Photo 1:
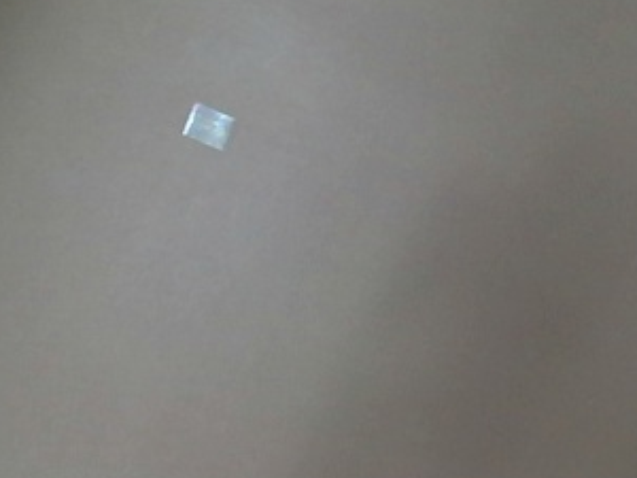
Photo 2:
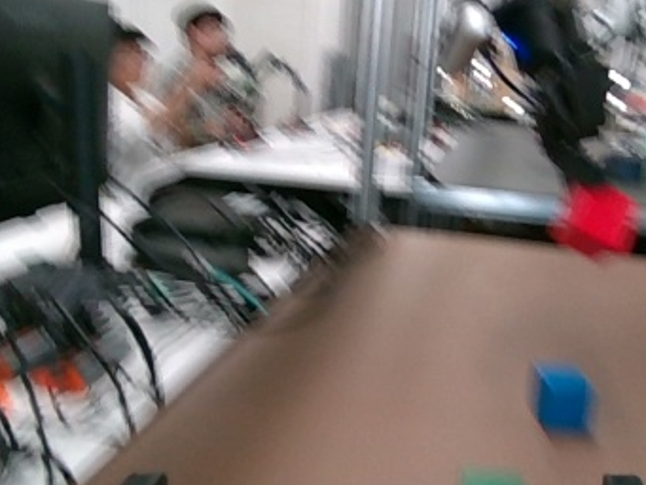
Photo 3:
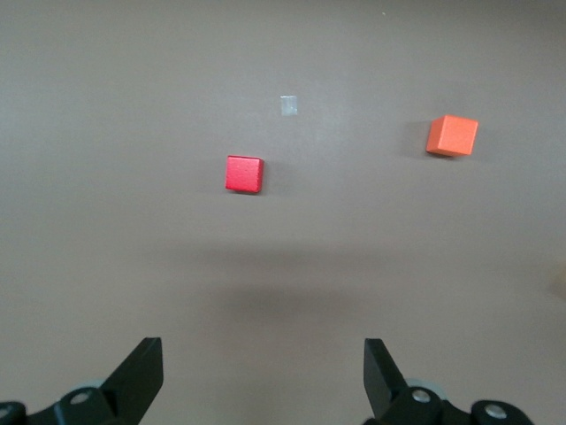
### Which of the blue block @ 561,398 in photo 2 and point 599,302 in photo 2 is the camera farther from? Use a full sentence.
Of the blue block @ 561,398 in photo 2 and point 599,302 in photo 2, the one with the larger depth is point 599,302 in photo 2.

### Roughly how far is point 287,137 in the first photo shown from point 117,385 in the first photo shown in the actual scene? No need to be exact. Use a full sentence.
The vector from point 287,137 in the first photo shown to point 117,385 in the first photo shown has a length of 9 inches.

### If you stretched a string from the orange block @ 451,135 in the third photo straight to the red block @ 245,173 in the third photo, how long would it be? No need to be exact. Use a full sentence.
The real-world distance between the orange block @ 451,135 in the third photo and the red block @ 245,173 in the third photo is approximately 12 inches.

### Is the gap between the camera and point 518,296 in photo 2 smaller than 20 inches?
No.

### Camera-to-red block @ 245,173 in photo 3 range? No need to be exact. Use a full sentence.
Relative to the camera, the red block @ 245,173 in photo 3 sits at a depth of 20 inches.

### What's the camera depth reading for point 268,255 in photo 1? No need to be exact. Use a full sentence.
Seen from the camera, point 268,255 in photo 1 lies at a depth of 24 inches.

